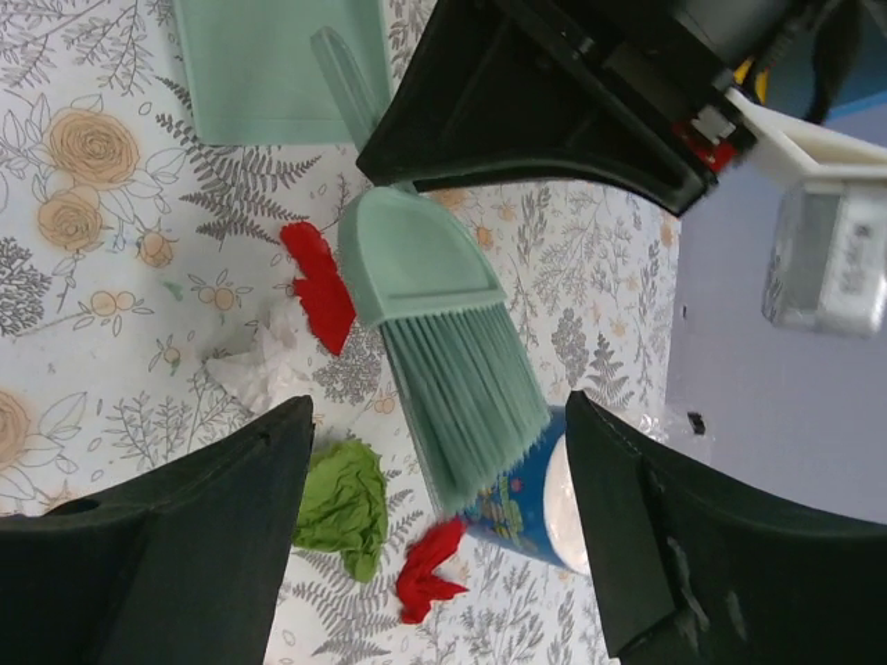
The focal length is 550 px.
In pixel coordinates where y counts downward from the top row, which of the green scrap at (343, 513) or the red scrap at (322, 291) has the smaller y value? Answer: the red scrap
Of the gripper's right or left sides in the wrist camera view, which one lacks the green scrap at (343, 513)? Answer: right
